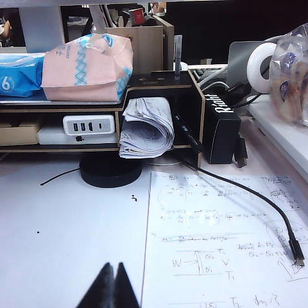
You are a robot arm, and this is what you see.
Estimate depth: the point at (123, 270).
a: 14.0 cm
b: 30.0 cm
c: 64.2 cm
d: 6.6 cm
b
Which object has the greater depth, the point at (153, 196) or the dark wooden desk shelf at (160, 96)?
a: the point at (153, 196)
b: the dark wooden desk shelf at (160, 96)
b
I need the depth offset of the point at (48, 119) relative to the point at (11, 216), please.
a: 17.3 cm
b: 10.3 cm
b
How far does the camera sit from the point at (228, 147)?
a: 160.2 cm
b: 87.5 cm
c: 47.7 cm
c
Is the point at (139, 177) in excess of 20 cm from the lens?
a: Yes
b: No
a
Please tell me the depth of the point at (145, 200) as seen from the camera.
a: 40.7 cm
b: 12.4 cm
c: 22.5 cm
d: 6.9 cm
a
